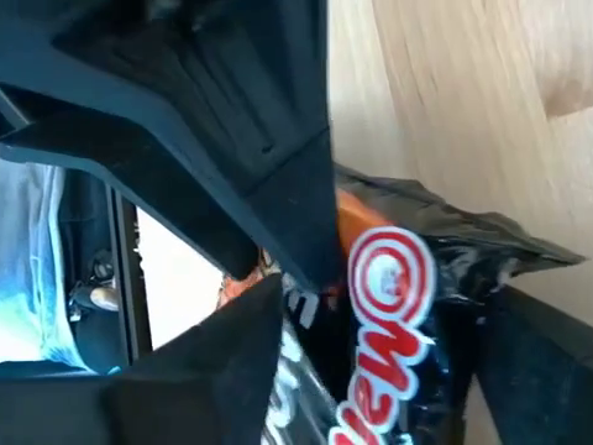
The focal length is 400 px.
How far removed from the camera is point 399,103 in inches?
5.37

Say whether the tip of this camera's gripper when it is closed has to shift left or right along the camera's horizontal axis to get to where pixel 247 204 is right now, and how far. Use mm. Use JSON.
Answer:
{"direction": "left", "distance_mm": 28}

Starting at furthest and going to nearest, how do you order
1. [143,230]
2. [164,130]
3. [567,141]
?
[143,230] → [567,141] → [164,130]

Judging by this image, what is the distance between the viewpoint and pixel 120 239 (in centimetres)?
26.9

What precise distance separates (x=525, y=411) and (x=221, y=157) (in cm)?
7.0

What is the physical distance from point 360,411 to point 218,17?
0.08 m

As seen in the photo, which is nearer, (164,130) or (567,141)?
(164,130)

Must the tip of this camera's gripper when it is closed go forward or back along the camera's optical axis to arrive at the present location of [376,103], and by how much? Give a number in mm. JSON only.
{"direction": "forward", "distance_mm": 35}

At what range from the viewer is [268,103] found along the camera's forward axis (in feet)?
0.23

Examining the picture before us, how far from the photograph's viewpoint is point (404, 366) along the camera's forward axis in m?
0.08

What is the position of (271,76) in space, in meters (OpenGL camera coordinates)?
(-0.004, 0.026, -0.071)

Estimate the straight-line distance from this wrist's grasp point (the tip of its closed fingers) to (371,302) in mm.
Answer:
26

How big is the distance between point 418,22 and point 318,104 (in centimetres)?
8.2

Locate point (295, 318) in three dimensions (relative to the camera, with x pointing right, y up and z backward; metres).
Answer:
(0.000, -0.022, -0.095)

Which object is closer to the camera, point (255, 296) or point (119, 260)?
point (255, 296)

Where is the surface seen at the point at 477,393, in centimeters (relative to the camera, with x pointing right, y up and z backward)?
(5.3, -5.0, -11.4)

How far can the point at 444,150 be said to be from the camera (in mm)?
125

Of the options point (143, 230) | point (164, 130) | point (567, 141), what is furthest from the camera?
point (143, 230)

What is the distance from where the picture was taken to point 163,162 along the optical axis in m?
0.11

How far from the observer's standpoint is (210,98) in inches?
2.60

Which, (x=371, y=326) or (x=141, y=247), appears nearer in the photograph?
(x=371, y=326)

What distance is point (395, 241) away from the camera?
79mm

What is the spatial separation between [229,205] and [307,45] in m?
0.03

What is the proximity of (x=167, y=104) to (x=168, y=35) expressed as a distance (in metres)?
0.01

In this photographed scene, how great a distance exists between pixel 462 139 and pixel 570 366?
0.08m

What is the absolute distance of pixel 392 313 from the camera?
79 mm

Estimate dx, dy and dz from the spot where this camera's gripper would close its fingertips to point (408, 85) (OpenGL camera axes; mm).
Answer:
(19, 65, -26)
